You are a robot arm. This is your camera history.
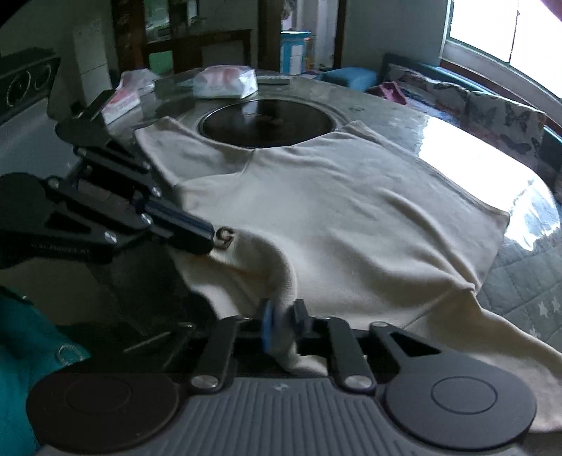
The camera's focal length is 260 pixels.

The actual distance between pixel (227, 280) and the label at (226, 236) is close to 3.1 centimeters.
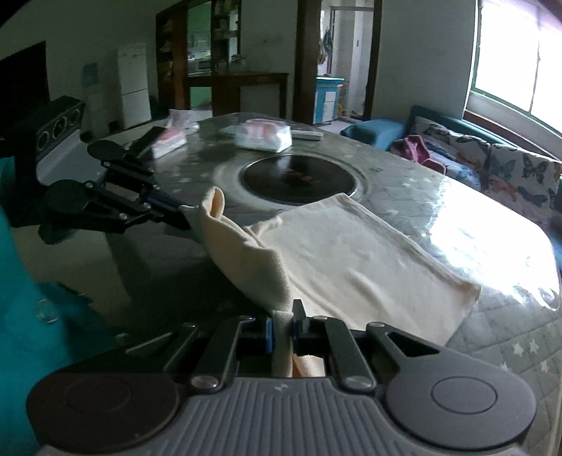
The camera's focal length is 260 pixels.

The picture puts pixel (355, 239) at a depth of 35.9 centimeters.
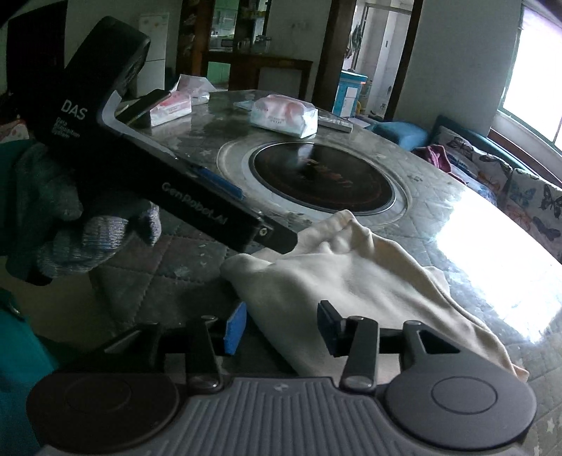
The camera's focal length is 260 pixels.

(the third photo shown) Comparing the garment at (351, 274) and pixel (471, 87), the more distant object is pixel (471, 87).
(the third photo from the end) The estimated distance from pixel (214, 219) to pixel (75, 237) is 13.1 centimeters.
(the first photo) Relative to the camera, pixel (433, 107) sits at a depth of 134.8 centimeters.
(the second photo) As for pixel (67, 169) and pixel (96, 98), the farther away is pixel (96, 98).
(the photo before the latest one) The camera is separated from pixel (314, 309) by 26.7 centimeters.
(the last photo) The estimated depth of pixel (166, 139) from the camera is 41.5 centimeters.
